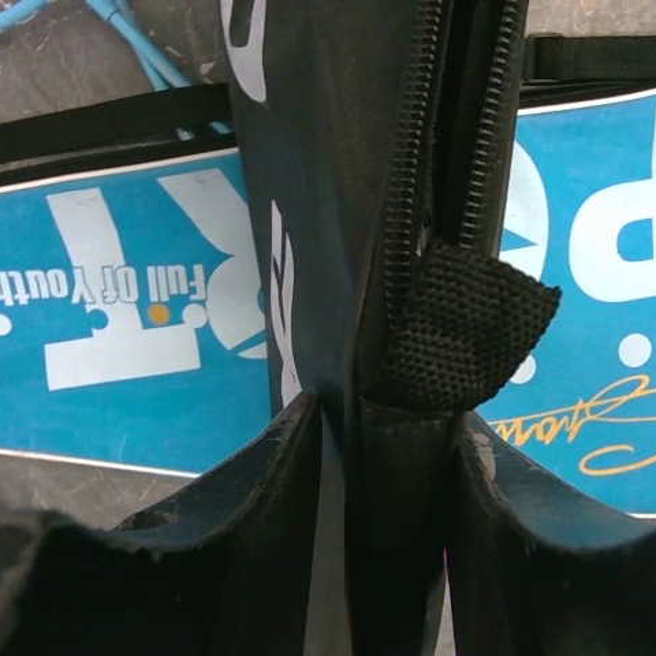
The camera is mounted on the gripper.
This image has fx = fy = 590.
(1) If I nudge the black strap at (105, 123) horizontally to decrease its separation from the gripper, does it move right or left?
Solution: Right.
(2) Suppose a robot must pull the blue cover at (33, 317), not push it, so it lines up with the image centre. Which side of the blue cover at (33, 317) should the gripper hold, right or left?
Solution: Right.
